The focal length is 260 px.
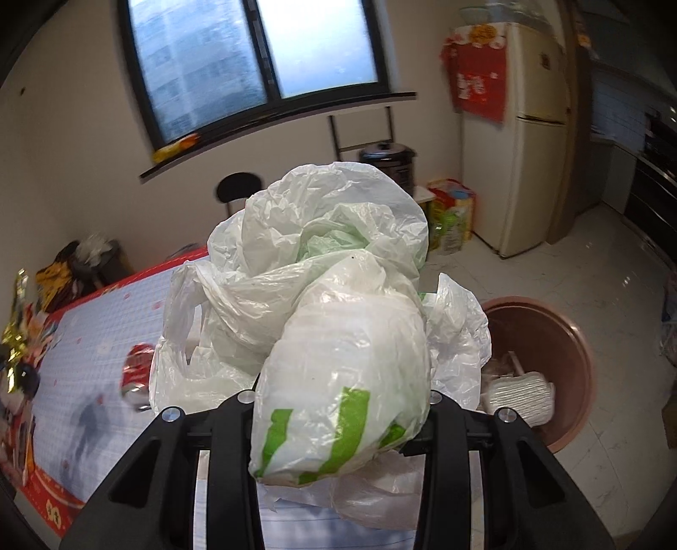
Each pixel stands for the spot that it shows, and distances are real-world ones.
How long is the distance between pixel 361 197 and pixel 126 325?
60.9 cm

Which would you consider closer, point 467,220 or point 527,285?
point 527,285

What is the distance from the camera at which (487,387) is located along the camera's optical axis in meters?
0.299

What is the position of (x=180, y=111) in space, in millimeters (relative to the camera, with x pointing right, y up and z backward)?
(-845, 916, -984)

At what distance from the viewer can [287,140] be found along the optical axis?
1.202 m

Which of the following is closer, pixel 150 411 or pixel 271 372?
pixel 271 372

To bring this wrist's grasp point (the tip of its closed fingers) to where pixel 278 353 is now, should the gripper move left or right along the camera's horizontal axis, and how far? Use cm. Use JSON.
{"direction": "left", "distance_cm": 1.9}

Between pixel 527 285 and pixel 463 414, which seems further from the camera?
pixel 527 285

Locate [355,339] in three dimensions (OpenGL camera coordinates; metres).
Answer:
(0.005, -0.016, -0.072)

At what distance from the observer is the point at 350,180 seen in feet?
0.438

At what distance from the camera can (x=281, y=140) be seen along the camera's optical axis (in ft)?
3.907

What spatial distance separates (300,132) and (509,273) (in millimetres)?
1410

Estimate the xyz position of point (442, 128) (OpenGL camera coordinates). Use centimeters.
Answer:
(67.4, 97.8, -136.4)

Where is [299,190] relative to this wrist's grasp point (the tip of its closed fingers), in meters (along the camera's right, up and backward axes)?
(-0.021, 0.085, -0.002)

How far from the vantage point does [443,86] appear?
1.179m

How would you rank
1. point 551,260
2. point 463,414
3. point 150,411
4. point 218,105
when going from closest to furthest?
1. point 463,414
2. point 150,411
3. point 218,105
4. point 551,260

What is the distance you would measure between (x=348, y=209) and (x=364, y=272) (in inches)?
2.09

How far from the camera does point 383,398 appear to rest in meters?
0.062

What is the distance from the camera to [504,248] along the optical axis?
51.93 inches

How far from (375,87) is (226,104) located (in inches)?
33.97

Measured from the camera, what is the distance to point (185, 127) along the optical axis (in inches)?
41.57

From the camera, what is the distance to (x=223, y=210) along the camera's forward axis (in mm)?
1320

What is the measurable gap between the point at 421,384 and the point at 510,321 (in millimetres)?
404

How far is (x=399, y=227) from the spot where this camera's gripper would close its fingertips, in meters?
0.073

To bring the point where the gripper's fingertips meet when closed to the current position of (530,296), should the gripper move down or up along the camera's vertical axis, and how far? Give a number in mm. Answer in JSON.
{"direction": "down", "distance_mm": 48}

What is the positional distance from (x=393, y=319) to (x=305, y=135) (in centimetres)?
138.7

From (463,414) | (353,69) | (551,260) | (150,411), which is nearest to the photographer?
(463,414)
